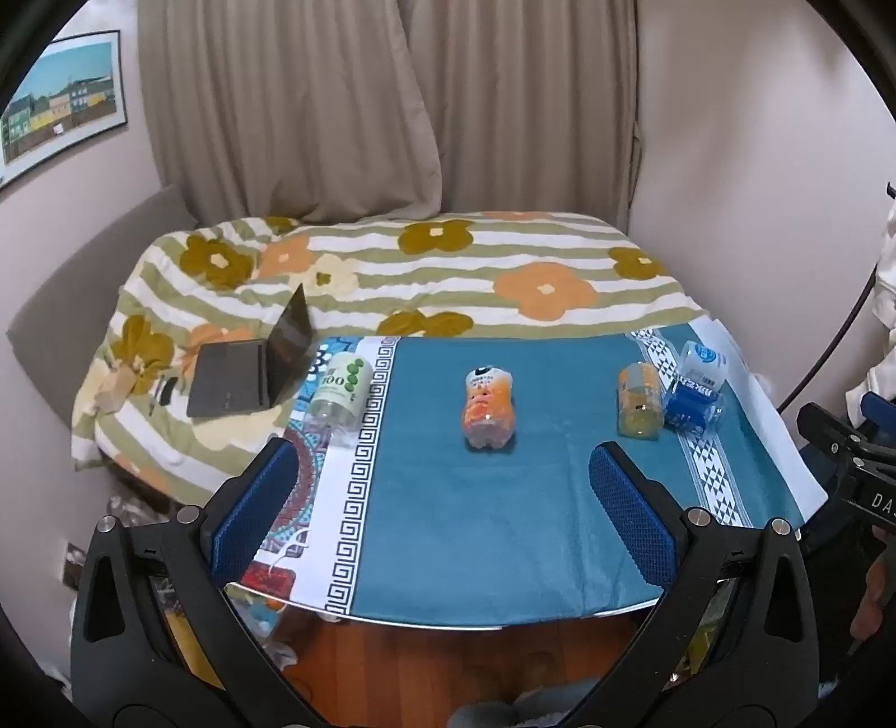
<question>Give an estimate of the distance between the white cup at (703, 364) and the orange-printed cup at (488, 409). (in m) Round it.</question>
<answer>Straight line: 0.33m.</answer>
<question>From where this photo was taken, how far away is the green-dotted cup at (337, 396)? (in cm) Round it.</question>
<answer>It's about 39cm away.</answer>
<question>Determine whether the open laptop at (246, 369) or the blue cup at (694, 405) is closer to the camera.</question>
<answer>I'd say the blue cup.</answer>
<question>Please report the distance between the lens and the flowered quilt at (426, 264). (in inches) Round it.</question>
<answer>Depth: 42in.</answer>
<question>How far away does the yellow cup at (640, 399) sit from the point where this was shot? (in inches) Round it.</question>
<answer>Around 14in.</answer>
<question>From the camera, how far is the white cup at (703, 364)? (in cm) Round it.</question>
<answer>It's about 39cm away.</answer>
